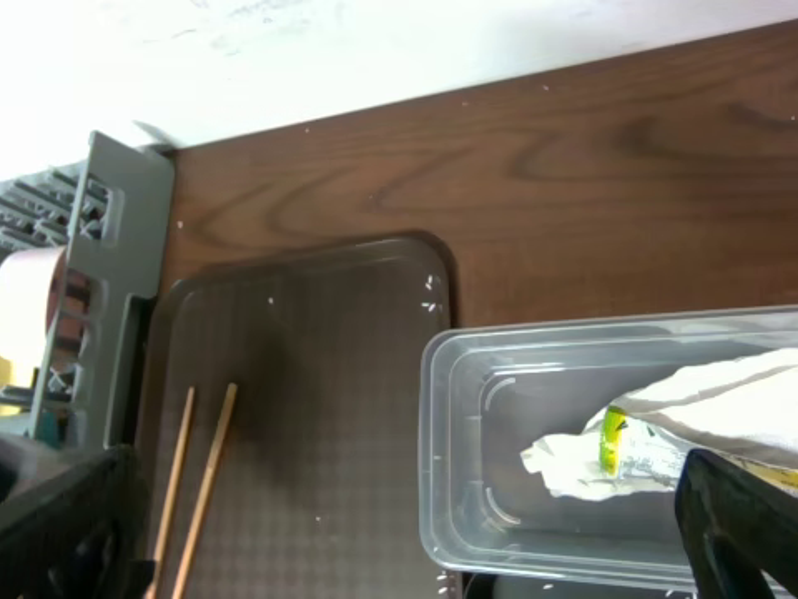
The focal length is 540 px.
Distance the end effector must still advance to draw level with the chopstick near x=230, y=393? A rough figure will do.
0.33 metres

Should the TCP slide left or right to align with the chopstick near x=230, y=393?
left

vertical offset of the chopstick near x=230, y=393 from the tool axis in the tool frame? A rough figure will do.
0.21 metres down

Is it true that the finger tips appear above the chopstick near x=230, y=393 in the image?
no

